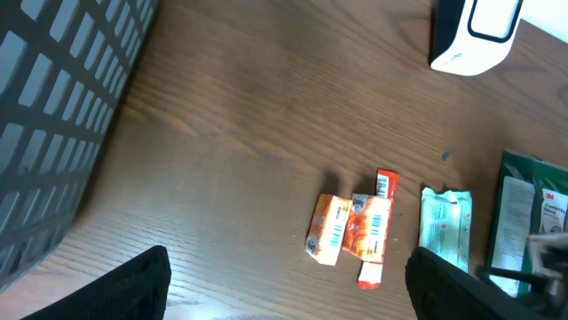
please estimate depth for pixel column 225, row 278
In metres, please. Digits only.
0.338
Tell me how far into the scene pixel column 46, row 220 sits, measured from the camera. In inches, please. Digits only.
8.3
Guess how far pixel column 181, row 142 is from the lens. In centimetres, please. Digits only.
33.3
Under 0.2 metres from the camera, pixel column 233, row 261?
No.
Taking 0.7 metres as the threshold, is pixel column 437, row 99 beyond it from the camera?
No.
